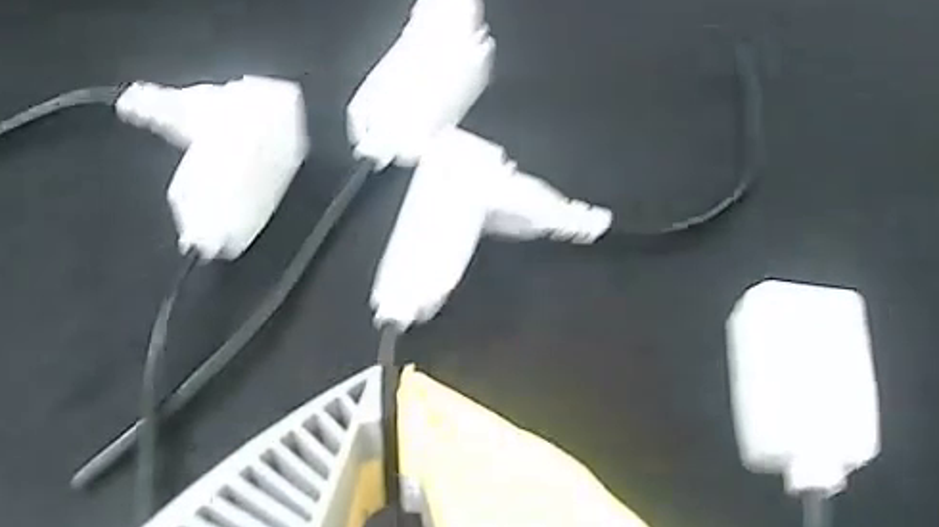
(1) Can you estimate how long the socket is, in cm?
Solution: 5.8 centimeters
